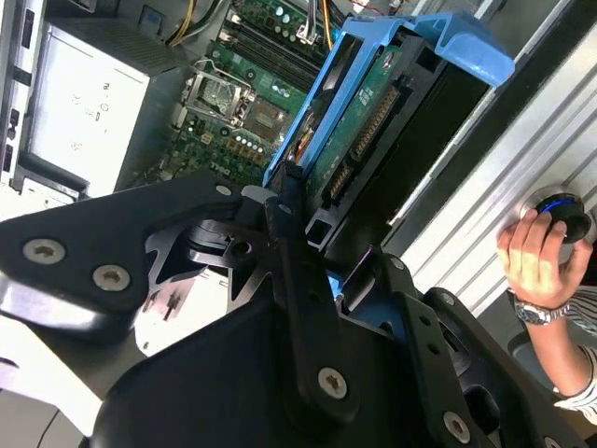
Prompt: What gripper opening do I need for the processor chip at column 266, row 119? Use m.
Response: ~0.043m.

